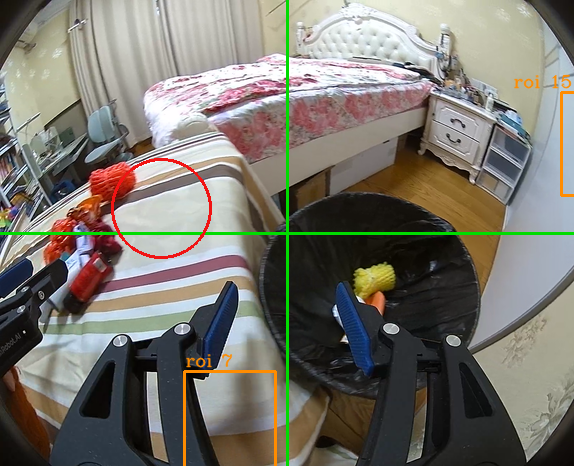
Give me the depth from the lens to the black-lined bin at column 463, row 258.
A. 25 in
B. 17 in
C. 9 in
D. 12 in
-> C
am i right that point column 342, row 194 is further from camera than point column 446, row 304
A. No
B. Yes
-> B
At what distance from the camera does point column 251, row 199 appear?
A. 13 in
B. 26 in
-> A
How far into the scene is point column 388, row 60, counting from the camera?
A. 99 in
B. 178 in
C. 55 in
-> C
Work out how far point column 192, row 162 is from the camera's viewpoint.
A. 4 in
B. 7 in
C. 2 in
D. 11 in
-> D
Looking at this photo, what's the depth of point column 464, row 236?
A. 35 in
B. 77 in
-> A
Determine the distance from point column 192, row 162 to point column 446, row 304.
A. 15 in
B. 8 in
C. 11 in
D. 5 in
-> A
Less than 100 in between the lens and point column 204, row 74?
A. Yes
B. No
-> A
